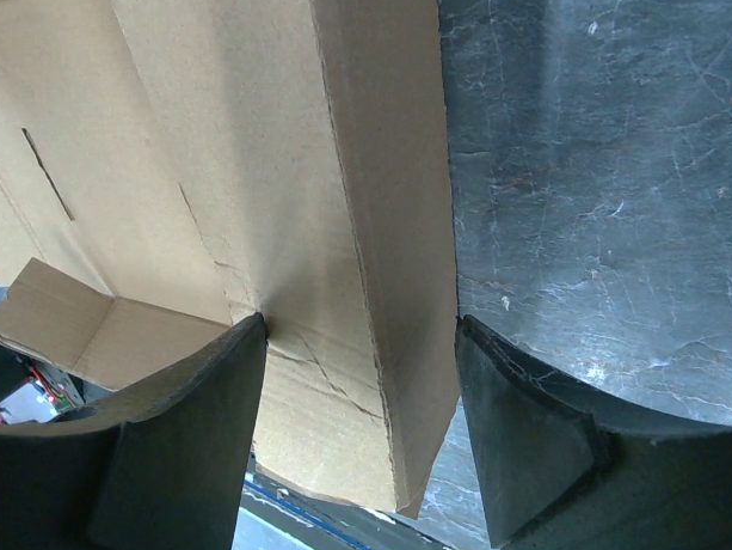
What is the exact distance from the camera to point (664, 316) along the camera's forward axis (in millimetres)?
147

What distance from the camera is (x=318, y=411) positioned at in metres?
0.148

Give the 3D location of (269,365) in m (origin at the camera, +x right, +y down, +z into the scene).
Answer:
(-0.031, 0.029, 0.151)

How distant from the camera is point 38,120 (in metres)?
0.255

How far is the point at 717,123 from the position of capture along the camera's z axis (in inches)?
4.49

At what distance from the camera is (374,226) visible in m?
0.112

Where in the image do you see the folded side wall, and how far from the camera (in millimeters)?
(377,226), 113 millimeters

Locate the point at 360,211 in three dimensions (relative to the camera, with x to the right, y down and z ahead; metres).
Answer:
(-0.001, -0.015, 0.107)

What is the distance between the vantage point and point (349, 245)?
11.0 cm

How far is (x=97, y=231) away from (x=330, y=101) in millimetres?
251

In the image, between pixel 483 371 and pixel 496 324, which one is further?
pixel 496 324

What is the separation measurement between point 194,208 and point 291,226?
1.49 inches

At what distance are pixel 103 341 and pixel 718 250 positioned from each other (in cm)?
33.2

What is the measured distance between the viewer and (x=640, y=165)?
0.127 meters

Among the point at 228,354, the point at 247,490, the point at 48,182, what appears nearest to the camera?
the point at 228,354

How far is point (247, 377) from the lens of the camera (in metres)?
0.124

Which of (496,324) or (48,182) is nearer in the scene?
(496,324)

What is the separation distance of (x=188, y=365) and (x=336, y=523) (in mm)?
309
